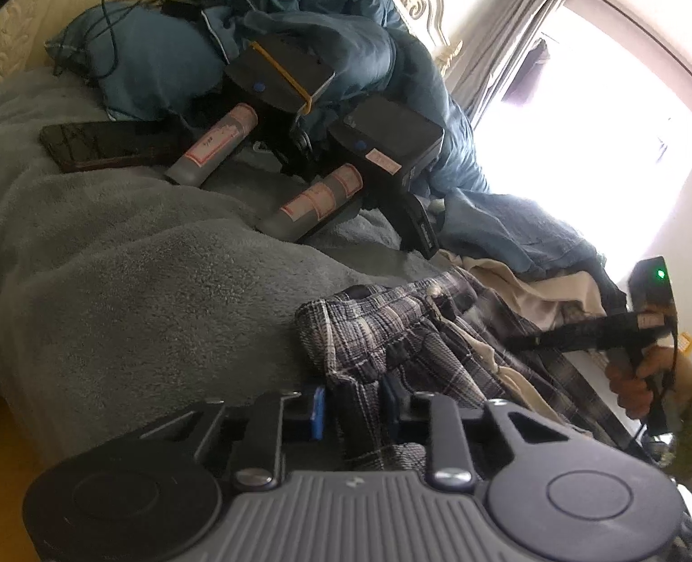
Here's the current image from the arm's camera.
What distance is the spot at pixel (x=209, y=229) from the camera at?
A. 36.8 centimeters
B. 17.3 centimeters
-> B.
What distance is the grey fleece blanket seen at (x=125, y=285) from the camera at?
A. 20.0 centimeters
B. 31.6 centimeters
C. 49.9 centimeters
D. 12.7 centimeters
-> D.
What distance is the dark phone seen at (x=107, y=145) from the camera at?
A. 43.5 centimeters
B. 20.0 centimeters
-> B.
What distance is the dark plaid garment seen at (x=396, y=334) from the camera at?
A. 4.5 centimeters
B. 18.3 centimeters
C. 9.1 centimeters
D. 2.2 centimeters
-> B.
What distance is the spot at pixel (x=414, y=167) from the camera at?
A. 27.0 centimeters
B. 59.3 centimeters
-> A.
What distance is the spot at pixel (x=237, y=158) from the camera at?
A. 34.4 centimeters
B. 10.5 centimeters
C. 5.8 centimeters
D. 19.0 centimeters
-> A.
